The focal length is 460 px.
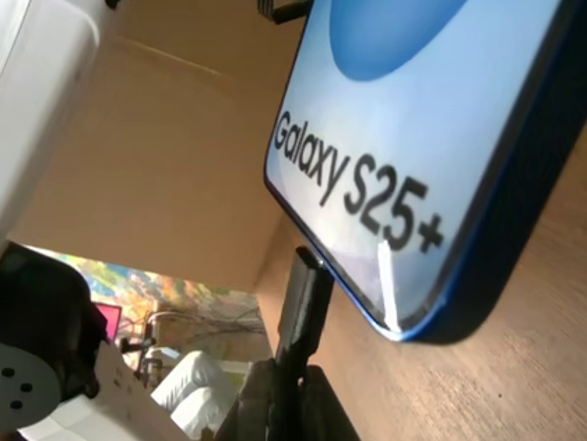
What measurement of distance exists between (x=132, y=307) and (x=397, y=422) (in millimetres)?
2060

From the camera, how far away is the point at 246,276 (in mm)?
941

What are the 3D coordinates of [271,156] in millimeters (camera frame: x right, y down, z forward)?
(-5, -15, 106)

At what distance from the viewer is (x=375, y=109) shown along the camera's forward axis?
67 mm

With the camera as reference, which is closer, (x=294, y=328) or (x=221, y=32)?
(x=294, y=328)

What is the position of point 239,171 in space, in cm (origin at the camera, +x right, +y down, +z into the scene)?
(-10.0, -9.1, 84.7)

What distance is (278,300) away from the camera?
783 mm

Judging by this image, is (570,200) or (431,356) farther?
(431,356)

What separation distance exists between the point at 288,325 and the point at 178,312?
7.501ft

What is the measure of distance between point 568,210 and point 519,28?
311 millimetres

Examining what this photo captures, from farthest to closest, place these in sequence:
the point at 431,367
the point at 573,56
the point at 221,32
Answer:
the point at 221,32
the point at 431,367
the point at 573,56

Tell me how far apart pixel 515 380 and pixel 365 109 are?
12.32 inches

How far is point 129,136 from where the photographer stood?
78.1 centimetres

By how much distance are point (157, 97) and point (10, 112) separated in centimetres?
58.5

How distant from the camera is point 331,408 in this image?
7.1cm

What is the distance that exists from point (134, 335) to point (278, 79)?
1.749 m

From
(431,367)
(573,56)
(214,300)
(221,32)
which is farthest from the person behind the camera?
(214,300)

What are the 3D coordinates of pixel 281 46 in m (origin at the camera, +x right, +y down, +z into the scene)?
(-0.020, -0.297, 0.773)

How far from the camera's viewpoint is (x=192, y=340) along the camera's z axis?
2.182 metres

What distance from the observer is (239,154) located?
834mm

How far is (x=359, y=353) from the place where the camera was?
0.506 metres

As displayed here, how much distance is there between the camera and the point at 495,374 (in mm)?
332

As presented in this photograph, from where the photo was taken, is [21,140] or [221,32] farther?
[221,32]
